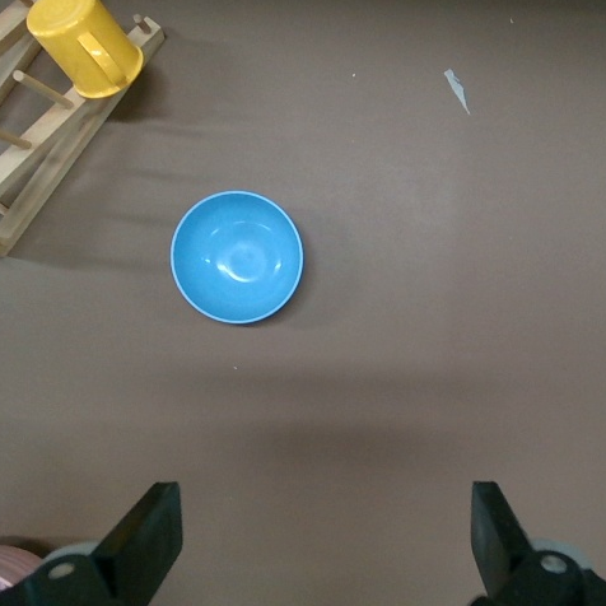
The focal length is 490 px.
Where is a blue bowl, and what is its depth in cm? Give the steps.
Position in the image: (237, 256)
Edges: (171, 257), (302, 257)
Size in pixels = 302 − 171 = 131 px
Actual size ≈ 13.4 cm
Depth = focal length × actual size / size in pixels = 490 × 13.4 / 131 = 50.1 cm
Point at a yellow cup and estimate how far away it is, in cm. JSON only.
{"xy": [77, 29], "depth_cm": 42.3}
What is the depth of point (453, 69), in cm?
54.4
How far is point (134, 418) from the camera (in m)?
0.564
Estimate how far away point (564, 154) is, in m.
0.553
